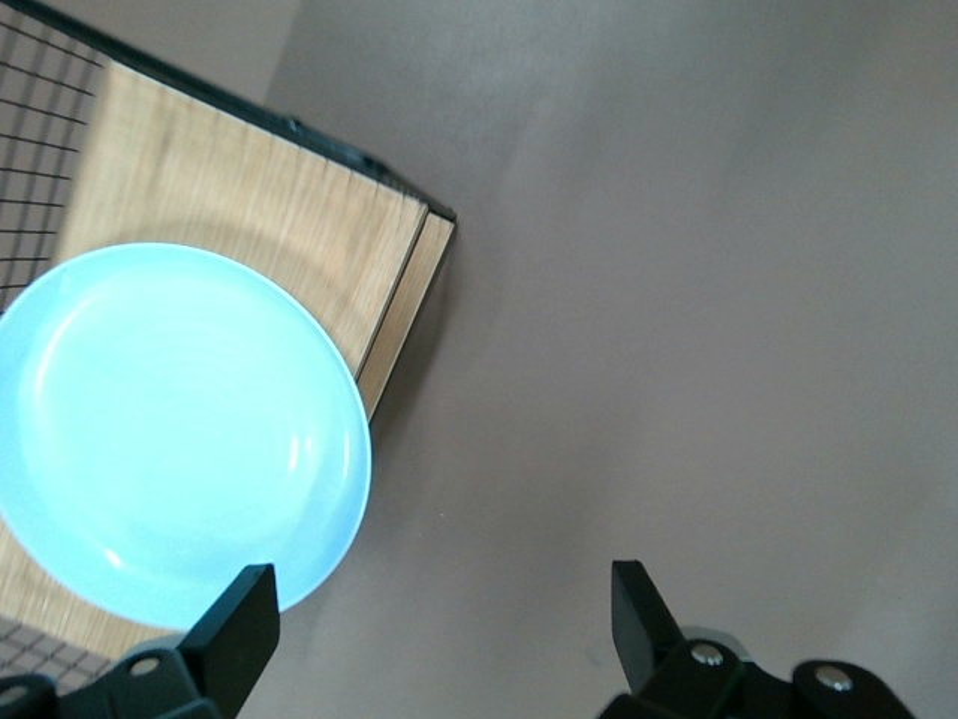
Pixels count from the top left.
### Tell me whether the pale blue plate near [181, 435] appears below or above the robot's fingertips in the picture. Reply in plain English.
The pale blue plate near [181, 435] appears above the robot's fingertips in the picture.

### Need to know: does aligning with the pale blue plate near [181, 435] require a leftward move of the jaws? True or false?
True

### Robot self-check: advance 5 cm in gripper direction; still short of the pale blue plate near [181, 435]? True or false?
True

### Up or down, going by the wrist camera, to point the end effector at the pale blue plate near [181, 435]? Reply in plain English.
Up, in the image.

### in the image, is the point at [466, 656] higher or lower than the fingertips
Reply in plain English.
The point at [466, 656] is lower in the image.

